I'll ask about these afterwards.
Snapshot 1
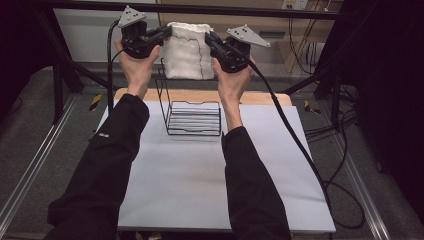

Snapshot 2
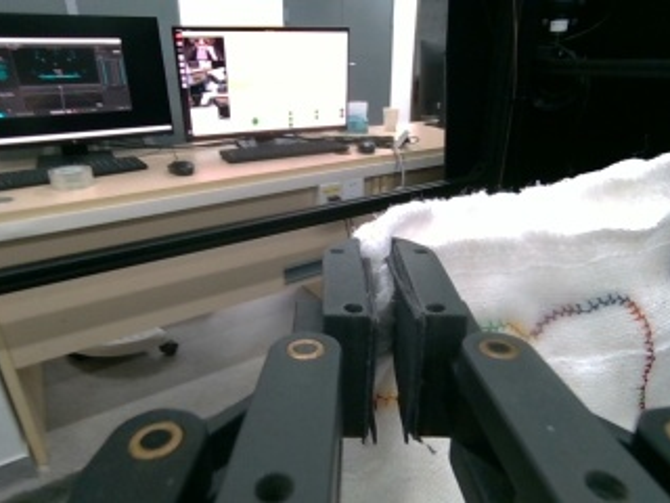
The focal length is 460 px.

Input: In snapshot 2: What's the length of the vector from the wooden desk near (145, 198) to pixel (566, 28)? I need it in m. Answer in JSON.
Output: {"result_m": 1.2}
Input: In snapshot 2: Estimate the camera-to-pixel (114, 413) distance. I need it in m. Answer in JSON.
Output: {"result_m": 1.4}
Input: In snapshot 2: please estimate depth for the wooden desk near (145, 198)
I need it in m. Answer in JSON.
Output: {"result_m": 1.2}
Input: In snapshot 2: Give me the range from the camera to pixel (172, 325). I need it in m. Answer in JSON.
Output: {"result_m": 1.9}
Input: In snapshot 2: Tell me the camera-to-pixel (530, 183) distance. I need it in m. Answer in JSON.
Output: {"result_m": 1.4}
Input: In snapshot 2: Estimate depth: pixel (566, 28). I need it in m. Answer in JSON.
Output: {"result_m": 1.2}
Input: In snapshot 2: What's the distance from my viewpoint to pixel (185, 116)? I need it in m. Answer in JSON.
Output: {"result_m": 1.5}
